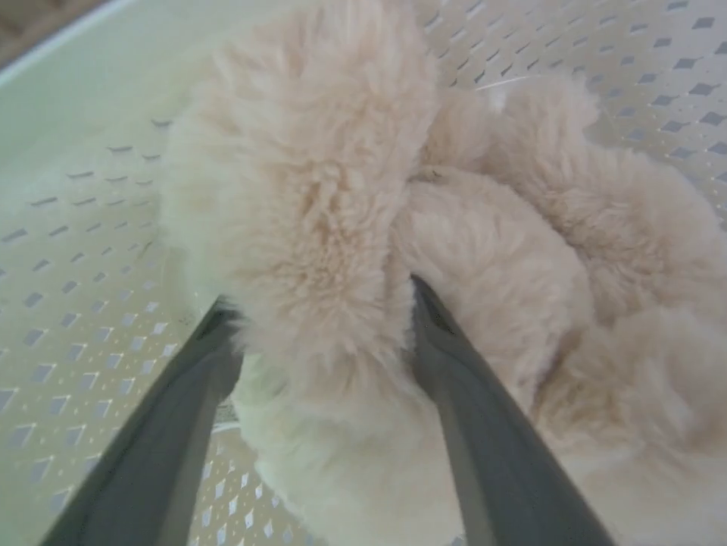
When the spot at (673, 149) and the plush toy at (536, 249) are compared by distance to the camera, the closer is the plush toy at (536, 249).
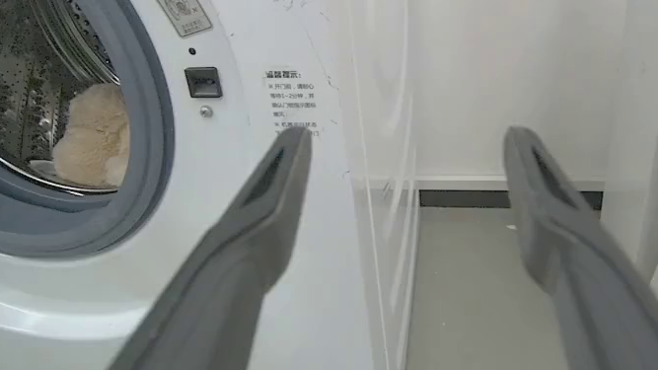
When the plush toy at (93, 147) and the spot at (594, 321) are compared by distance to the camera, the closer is the spot at (594, 321).
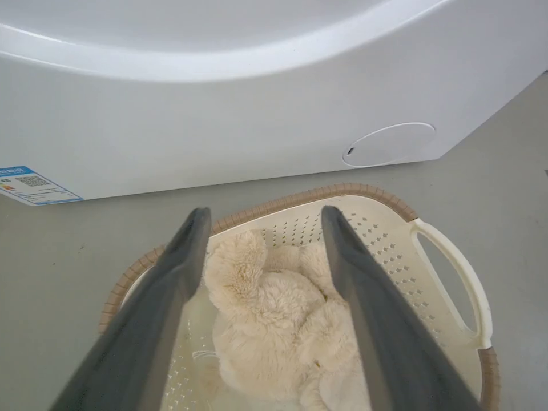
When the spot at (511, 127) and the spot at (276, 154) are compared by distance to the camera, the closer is the spot at (276, 154).
